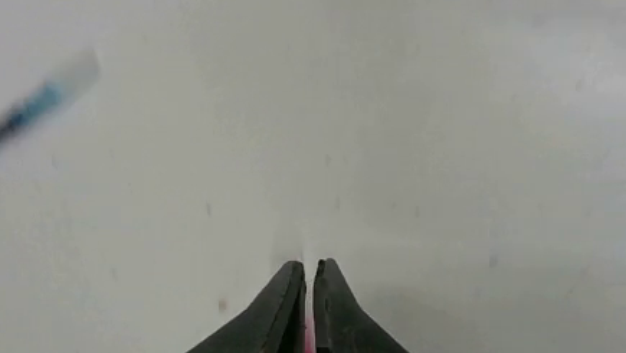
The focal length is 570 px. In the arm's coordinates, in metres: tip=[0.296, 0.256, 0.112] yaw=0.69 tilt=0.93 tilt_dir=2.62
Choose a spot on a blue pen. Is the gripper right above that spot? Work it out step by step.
Blue pen: at (16, 118)
Going straight down, the gripper lands at: (414, 241)
Offset right in the picture: about -0.236 m
Offset up in the picture: about 0.063 m
Picture right, in the arm's axes = (cos(yaw), sin(yaw)) = (cos(0.69), sin(0.69)) = (0.771, 0.637)
Picture up, in the arm's axes = (-sin(yaw), cos(yaw)) = (-0.637, 0.771)
Move = offset right * picture right + offset up * picture up = -0.236 * (0.771, 0.637) + 0.063 * (-0.637, 0.771) = (-0.222, -0.102) m
Goal = tip + move = (0.296, 0.256) + (-0.222, -0.102) = (0.074, 0.154) m
Distance to move = sqrt((-0.222)^2 + (-0.102)^2) = 0.244 m
Lined up (within 0.02 m)? 0.244 >= 0.02, so no
